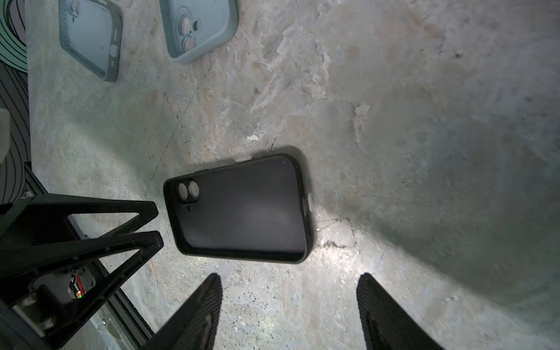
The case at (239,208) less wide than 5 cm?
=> no
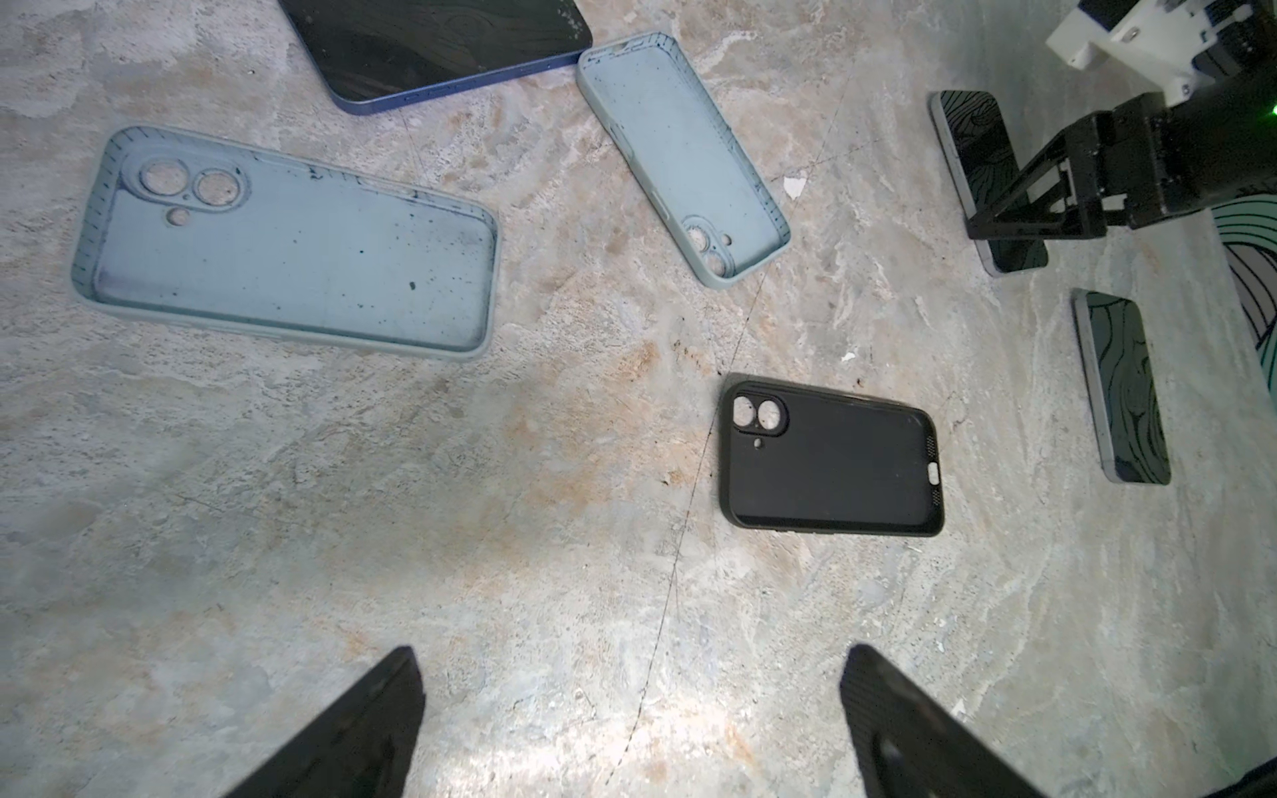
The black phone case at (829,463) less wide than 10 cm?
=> yes
